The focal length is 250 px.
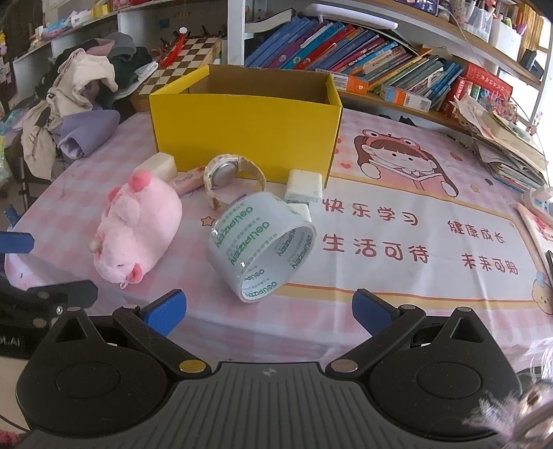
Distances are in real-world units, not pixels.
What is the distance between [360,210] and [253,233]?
0.635ft

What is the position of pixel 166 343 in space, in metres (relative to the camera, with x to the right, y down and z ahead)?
(-0.029, 0.032, 0.064)

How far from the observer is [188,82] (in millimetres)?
356

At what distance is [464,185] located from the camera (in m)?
0.395

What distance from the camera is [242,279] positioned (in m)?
0.175

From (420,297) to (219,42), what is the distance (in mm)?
745

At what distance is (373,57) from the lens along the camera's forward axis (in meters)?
0.550

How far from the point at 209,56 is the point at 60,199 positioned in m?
0.500

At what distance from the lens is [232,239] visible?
18.0 centimetres

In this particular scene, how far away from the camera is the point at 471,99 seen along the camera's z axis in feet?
1.722

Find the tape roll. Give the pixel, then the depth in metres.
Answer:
[261,241], 0.171 metres

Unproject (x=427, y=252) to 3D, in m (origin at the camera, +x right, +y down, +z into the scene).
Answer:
(0.197, 0.027, 0.273)

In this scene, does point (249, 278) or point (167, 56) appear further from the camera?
point (167, 56)

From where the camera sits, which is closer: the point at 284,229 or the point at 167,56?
the point at 284,229

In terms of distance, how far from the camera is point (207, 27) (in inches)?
27.84

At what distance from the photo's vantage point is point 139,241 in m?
0.202

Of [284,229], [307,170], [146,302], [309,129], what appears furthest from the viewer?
[307,170]

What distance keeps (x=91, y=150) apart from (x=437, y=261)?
1.908 feet
